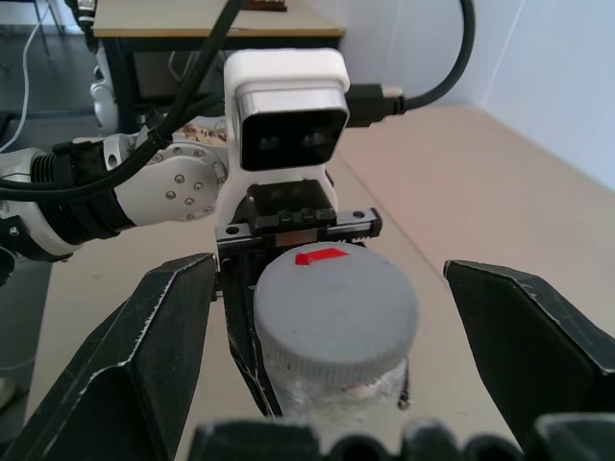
In this picture, how far from the camera is point [340, 287]? Use a full sentence. -> In this image, the depth of point [340, 287] is roughly 0.109 meters.
What's the additional depth of point [304, 105] compared with point [295, 360]? Use a full sentence. -> The distance from the camera to point [304, 105] minus the distance to point [295, 360] comes out to 0.039 meters.
Need depth of point [334, 382] from the camera. Use a full sentence. -> Point [334, 382] sits 0.096 meters from the camera.
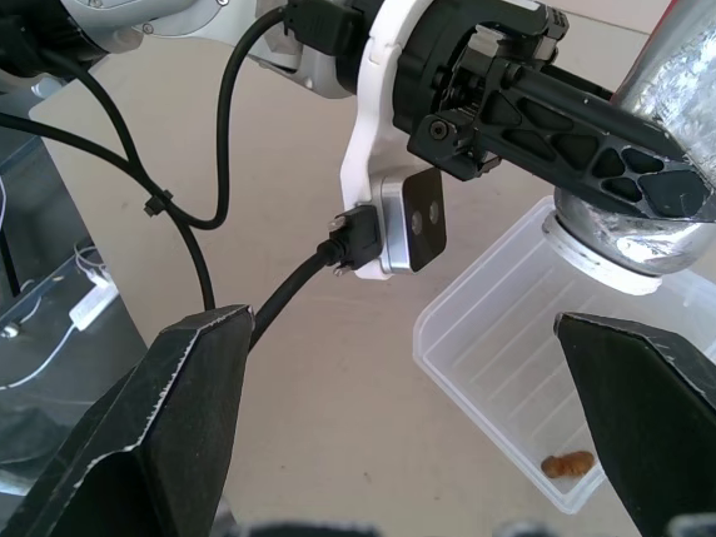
In this picture, how far from the camera is point [384, 276]? Use a full sentence. -> In this image, the depth of point [384, 276] is roughly 0.189 meters.
Need depth of point [593, 120] from the camera. Use a full sentence. -> Point [593, 120] sits 0.123 meters from the camera.
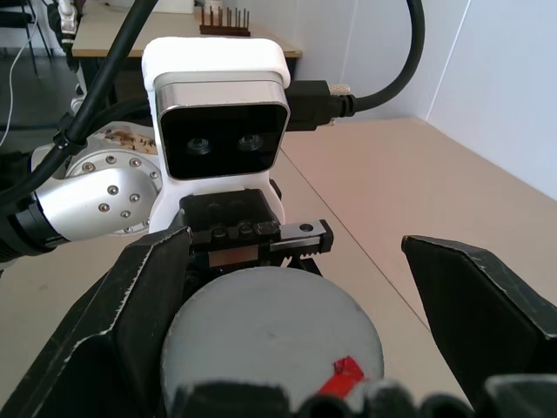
In this picture, how far from the camera is point [267, 374]? Use a full sentence. -> In this image, the depth of point [267, 374] is roughly 0.068 meters.
Need depth of point [164, 208] from the camera. Use a full sentence. -> Point [164, 208] sits 0.153 meters from the camera.
